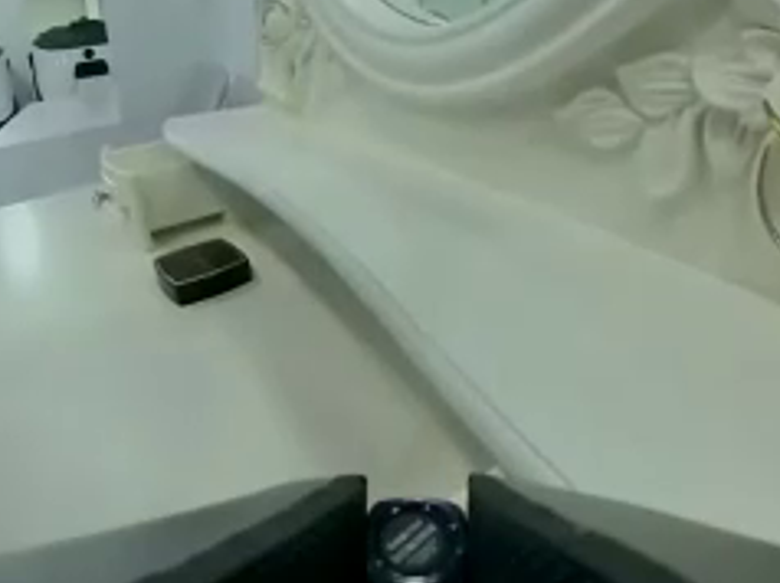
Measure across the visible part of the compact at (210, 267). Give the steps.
Actual size ≈ 7.1 cm
Edge pixels: (158, 285), (245, 256)
Apparent size = √((245 − 158)² + (285 − 256)²) = 92 px
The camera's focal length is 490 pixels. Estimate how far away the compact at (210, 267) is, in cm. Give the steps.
Distance = focal length × actual size / apparent size = 490 × 7.1 / 92 = 37.8 cm
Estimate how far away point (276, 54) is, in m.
0.510
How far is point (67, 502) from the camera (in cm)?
19.4
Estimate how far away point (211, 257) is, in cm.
38.1
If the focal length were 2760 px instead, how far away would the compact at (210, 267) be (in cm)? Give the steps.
Distance = focal length × actual size / apparent size = 2760 × 7.1 / 92 = 213.0 cm
